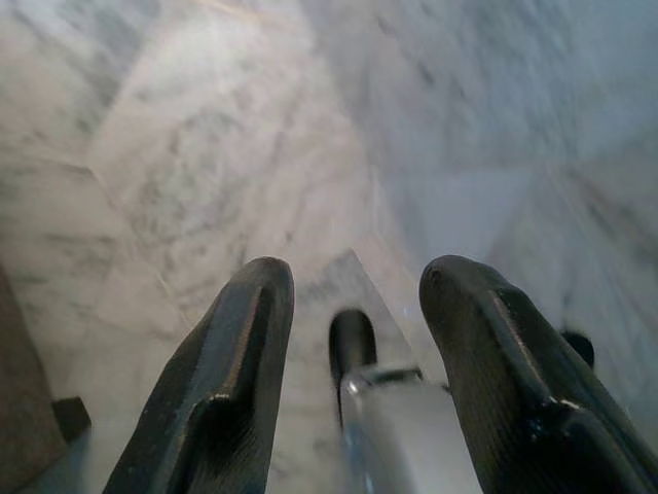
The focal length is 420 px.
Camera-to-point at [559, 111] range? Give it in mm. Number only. 651
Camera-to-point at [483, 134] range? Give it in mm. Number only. 652
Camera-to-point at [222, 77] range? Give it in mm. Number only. 673
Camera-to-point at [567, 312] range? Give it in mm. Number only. 641
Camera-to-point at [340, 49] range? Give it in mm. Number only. 668
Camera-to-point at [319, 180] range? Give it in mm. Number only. 659
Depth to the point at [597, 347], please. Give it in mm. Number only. 638
